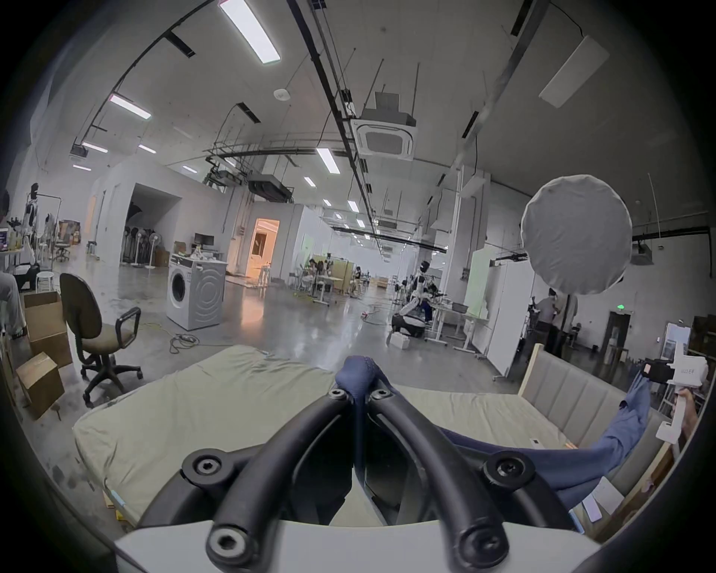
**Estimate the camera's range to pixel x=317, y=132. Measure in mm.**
Maybe 5188 mm.

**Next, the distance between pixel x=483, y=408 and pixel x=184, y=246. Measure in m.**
About 7.899 m.

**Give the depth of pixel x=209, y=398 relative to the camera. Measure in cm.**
Maybe 63.6 cm.

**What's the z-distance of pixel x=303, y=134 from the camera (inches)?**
Maybe 211.3 in.

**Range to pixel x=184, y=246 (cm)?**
About 526.8 cm from the camera.

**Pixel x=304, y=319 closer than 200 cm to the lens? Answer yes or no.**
no

